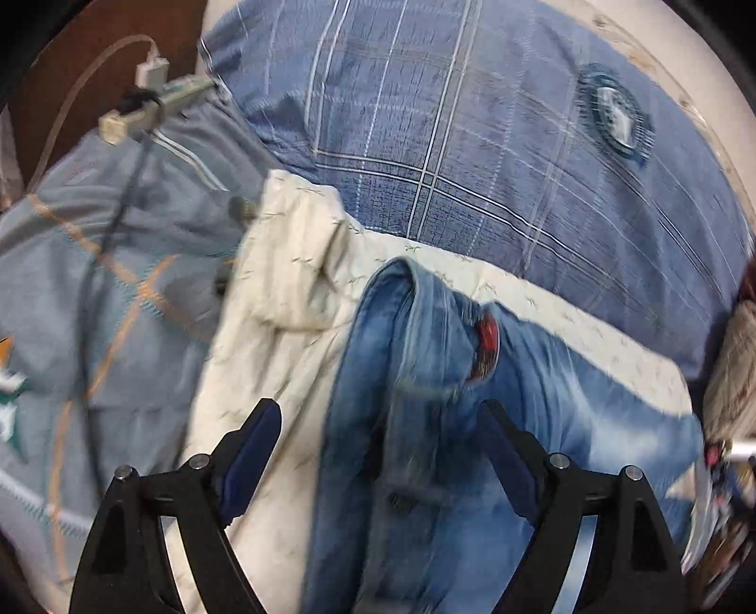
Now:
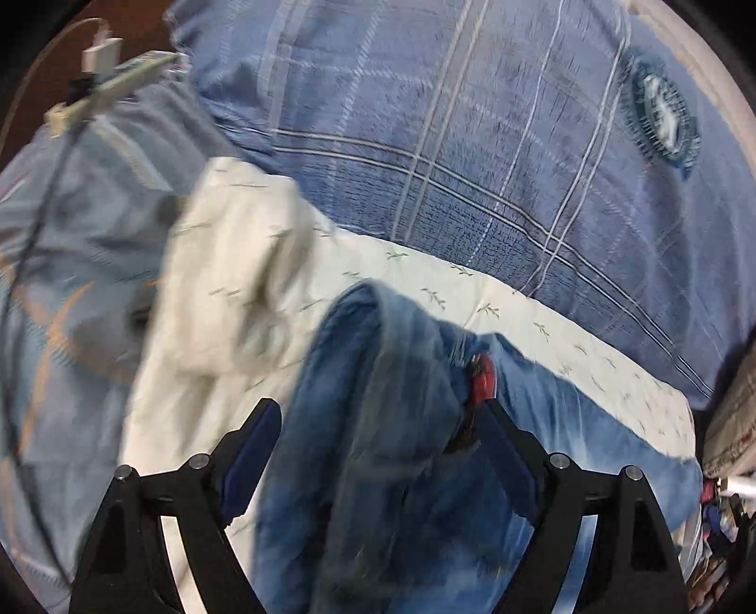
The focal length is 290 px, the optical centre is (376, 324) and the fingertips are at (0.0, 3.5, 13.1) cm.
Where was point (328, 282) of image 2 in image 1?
[365, 265]
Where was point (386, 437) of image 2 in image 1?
[422, 365]
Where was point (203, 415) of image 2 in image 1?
[271, 365]
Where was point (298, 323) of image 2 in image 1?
[347, 292]
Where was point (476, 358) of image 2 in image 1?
[482, 317]
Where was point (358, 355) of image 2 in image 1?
[393, 315]
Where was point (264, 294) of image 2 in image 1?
[324, 268]
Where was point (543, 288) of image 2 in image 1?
[530, 268]
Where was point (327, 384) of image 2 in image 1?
[372, 335]
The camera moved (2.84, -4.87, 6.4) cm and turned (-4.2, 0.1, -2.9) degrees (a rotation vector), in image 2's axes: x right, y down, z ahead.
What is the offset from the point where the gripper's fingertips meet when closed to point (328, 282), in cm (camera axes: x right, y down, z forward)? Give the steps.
Match in image 1: (365, 265)
Lens distortion: small
With the camera's turn undone = (365, 265) rotated by (4.2, -0.1, 2.9) degrees = (368, 242)
Parallax in x = 368 - 328 = 40 px
Pixels from centre = 368 - 376 = -8 px
Depth = (focal length * move right - pixels from centre * move ahead) / parallax = (290 * 2.84 - (-8) * 6.4) / 40 = (823.6 - (-51.2)) / 40 = 874.8 / 40 = 21.9 cm
Right of the camera = (x - centre x) * depth / focal length = (328 - 376) * 21.9 / 290 = -3.6 cm
Down from the camera = (y - centre y) * depth / focal length = (282 - 324) * 21.9 / 290 = -3.2 cm
From the fingertips = (right, down, depth) - fingertips = (-3.6, -3.2, 21.9) - (0.0, 3.5, 13.1) = (-3.6, -6.7, 8.8) cm
If I closed now, would that point be between the fingertips? no
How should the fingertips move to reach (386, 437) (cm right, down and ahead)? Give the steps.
Match in image 1: (422, 365)
Lens distortion: small
With the camera's turn undone = (422, 365) rotated by (4.2, -0.1, 2.9) degrees = (420, 346)
Parallax in y = 346 - 437 = -91 px
Pixels from centre = 346 - 324 = 22 px
Depth = (focal length * move down - pixels from centre * move ahead) / parallax = (290 * (-4.87) - 22 * 6.4) / (-91) = (-1412.3 - 140.8) / (-91) = -1553.1 / (-91) = 17.1 cm
Right of the camera: about 0.6 cm
Down from the camera: about 7.0 cm
From the fingertips = (right, down, depth) - fingertips = (0.6, 7.0, 17.1) - (0.0, 3.5, 13.1) = (0.6, 3.5, 4.0) cm
If I closed now, would that point be between the fingertips? no
